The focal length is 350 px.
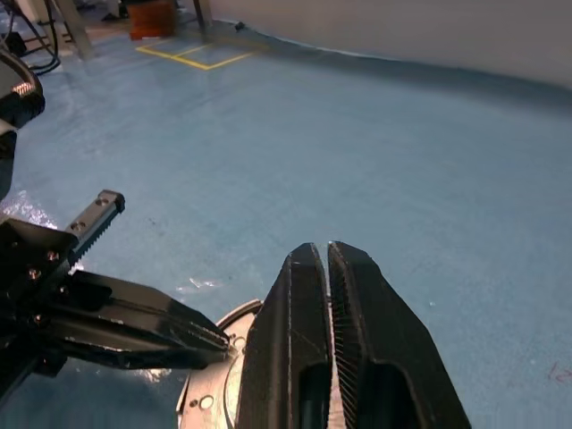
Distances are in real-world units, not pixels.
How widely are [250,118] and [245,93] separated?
98 mm

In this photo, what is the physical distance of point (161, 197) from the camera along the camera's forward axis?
0.335 metres

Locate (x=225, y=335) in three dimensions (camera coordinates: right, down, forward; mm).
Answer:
(-25, 54, 158)

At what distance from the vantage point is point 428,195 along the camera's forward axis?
30.1 cm

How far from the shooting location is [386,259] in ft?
0.810

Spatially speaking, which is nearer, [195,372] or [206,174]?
[195,372]

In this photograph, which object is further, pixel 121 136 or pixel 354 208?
pixel 121 136

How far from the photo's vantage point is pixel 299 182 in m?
0.332

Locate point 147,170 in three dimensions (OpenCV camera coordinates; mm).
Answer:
(-145, -47, 381)

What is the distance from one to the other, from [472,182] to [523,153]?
0.265 ft

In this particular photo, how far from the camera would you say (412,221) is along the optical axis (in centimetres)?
27.7

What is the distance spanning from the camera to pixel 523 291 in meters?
0.217

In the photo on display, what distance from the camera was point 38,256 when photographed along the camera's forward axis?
14.5 cm

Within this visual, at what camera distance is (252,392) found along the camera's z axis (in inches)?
2.29

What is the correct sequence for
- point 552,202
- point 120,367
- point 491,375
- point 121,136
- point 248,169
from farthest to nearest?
1. point 121,136
2. point 248,169
3. point 552,202
4. point 491,375
5. point 120,367

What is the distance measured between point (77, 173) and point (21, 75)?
0.880ft

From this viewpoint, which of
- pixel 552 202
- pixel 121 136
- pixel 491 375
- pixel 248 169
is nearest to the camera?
pixel 491 375

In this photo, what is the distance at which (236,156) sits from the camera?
0.385m

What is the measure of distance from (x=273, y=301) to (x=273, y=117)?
1.337 feet

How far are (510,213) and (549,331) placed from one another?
109 millimetres

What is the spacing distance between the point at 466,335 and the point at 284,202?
0.562 ft

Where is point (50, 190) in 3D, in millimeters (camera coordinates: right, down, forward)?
(-246, -25, 372)

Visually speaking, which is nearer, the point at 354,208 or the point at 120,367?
the point at 120,367
